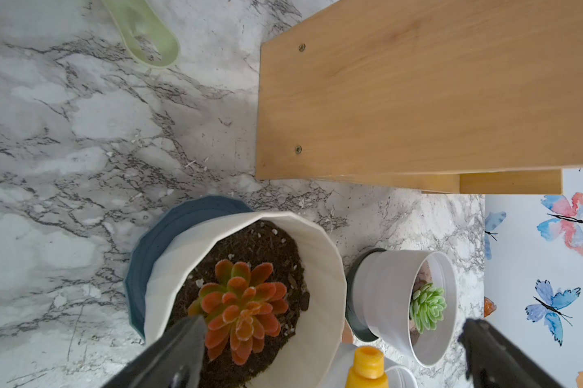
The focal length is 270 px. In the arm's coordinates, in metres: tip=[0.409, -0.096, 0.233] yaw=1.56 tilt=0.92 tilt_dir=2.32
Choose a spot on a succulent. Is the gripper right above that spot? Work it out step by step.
Succulent: at (237, 305)
Spot straight below the gripper: (199, 271)
Offset right in the picture ≈ 0.018 m
Offset up in the picture ≈ -0.021 m
Picture right, in the arm's axes = (cos(yaw), sin(yaw)) = (cos(1.56), sin(1.56)) = (0.011, 1.000)
Picture up, in the arm's axes = (-sin(yaw), cos(yaw)) = (-1.000, 0.011)
Move = offset right × picture right + offset up × picture up = 0.018 × (0.011, 1.000) + (-0.021) × (-1.000, 0.011) = (0.021, 0.018) m
New position = tip + move = (0.409, -0.096) + (0.021, 0.018) = (0.430, -0.078) m
Length of the move = √(0.021² + 0.018²) = 0.028 m
Lined up (within 0.02 m)? 0.028 ≥ 0.02, so no
